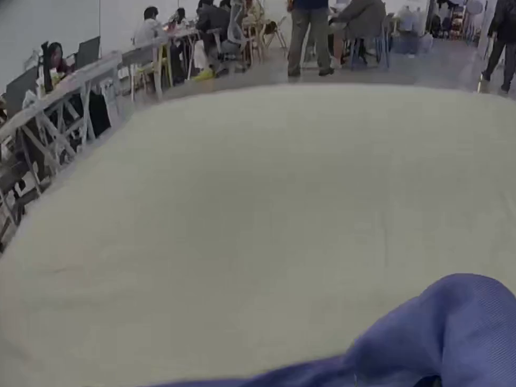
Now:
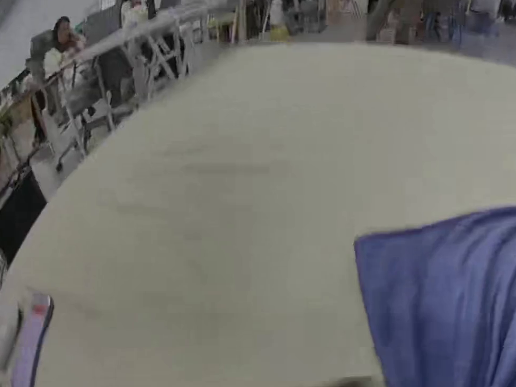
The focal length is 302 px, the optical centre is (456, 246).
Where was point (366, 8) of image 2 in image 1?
[290, 40]
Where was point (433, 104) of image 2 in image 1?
[314, 162]
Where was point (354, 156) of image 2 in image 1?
[199, 270]
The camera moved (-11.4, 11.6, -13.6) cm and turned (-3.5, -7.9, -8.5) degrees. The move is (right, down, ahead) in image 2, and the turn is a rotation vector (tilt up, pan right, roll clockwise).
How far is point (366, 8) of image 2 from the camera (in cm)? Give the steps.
Same point in image 1: (290, 40)
Lens distortion: too large to triangulate
Depth ≈ 478.7 cm
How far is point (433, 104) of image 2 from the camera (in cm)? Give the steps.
Same point in image 1: (314, 162)
Lens distortion: too large to triangulate
Depth ≈ 68.0 cm
